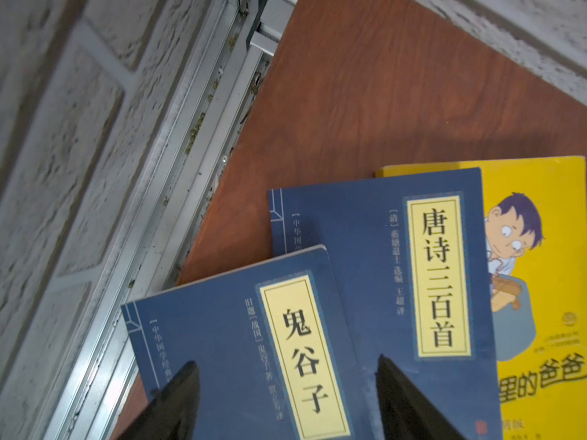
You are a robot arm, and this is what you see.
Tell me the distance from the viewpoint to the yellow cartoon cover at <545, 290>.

0.167 m

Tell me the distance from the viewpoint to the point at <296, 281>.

0.143 m

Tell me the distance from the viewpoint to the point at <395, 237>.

0.146 m

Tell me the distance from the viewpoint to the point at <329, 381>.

0.145 m

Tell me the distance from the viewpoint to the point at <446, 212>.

0.143 m

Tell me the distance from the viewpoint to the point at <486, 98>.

0.190 m

